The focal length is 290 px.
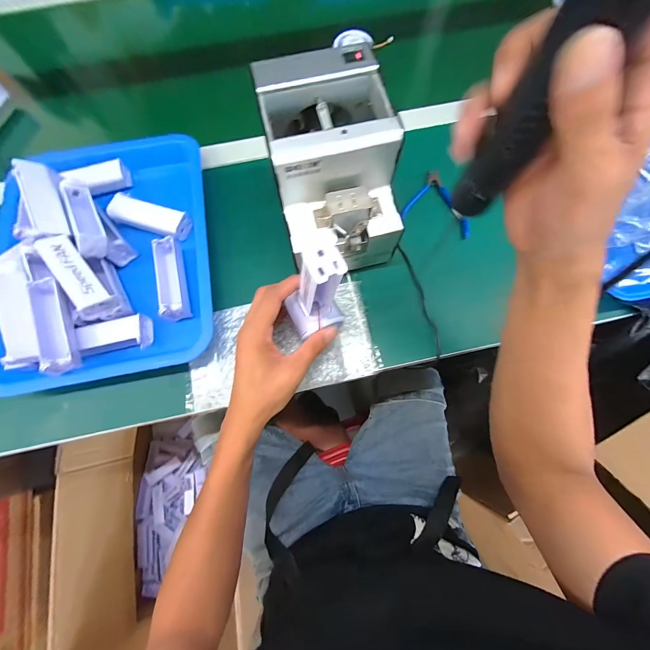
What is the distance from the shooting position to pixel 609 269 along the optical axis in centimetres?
40.7

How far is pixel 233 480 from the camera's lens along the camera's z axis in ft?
0.944

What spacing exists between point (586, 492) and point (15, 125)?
0.967 m

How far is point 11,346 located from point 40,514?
60.9cm

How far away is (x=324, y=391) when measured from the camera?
1.054 meters

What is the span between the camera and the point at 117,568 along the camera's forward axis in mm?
674

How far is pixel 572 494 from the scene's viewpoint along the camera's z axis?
25.3 centimetres

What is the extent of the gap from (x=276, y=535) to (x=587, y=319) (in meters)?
0.456

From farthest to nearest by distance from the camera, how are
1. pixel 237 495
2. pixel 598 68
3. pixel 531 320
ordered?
pixel 237 495 > pixel 531 320 > pixel 598 68

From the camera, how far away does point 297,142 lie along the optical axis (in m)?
0.260

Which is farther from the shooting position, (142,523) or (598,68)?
(142,523)

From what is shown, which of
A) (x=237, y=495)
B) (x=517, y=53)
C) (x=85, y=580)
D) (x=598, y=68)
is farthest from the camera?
(x=85, y=580)

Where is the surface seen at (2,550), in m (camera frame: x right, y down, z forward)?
(-0.647, 0.452, 0.577)

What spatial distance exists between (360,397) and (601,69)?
0.958 meters

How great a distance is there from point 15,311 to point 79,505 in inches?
21.18

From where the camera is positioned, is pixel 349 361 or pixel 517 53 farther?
pixel 349 361

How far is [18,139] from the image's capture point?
0.530 metres

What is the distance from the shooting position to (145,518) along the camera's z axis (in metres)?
0.820

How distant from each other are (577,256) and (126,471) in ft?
3.195

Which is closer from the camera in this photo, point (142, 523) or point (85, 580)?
point (85, 580)

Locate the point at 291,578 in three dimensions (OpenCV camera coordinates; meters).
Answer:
(-0.044, 0.337, 0.383)

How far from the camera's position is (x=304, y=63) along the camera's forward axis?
0.285 m

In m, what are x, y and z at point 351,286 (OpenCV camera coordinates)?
(0.035, -0.050, 0.374)
